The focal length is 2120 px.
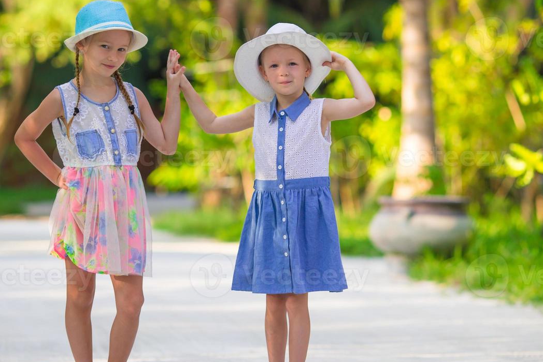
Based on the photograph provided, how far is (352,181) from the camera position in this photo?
102ft

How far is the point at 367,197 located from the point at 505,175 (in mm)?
3821

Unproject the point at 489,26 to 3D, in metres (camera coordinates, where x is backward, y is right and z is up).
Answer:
(-25.67, 2.64, 1.87)

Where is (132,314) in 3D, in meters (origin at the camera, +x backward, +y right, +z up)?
(-7.83, -0.51, -0.49)

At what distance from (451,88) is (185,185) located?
22.8 ft

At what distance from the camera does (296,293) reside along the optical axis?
805cm

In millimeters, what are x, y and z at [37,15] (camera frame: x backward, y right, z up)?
(-30112, -3339, 2354)

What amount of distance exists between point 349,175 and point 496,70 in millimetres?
5401

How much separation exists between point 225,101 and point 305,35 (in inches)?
795

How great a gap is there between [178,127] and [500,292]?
727 cm

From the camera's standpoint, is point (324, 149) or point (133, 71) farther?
point (133, 71)

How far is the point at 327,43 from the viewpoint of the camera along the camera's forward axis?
89.8 ft

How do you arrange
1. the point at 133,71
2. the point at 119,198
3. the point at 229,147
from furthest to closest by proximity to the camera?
the point at 133,71, the point at 229,147, the point at 119,198

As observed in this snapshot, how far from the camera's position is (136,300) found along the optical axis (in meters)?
7.87

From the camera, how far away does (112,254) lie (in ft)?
25.3

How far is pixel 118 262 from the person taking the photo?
25.3ft

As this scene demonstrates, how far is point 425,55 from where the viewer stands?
19842 millimetres

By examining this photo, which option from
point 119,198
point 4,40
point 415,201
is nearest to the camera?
point 119,198

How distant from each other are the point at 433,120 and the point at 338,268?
1175 cm

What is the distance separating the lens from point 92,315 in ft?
42.7

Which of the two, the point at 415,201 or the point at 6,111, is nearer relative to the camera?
the point at 415,201

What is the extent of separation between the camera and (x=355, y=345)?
432 inches

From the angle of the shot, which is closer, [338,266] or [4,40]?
[338,266]
